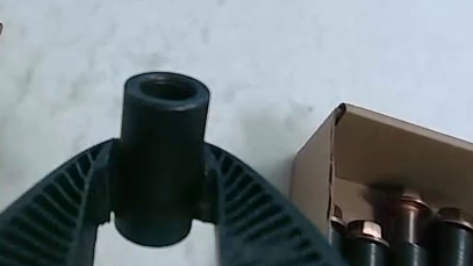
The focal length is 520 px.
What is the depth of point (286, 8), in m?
0.323
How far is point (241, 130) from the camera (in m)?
0.264
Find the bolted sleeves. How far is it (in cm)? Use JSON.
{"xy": [401, 251], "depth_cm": 22.7}
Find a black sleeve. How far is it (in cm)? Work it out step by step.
Position in the image: (163, 152)
Opposite edges: (155, 247), (166, 72)
Span in pixels = sqrt((166 - 155)**2 + (247 - 72)**2) = 175 px
True span ~ 4.4 cm
Distance from the camera = focal length * true span / span in pixels = 520 * 4.4 / 175 = 13.1 cm
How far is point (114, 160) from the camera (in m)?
0.131
